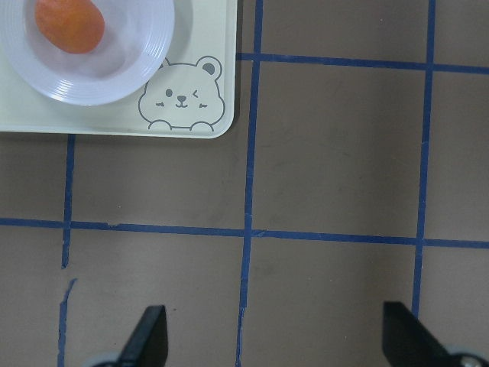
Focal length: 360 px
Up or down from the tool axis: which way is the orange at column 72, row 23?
up
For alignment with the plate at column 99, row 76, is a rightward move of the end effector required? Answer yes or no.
no
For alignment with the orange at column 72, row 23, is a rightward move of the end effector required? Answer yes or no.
no
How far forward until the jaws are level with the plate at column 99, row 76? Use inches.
around 13.3 in
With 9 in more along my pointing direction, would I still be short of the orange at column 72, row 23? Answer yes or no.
yes
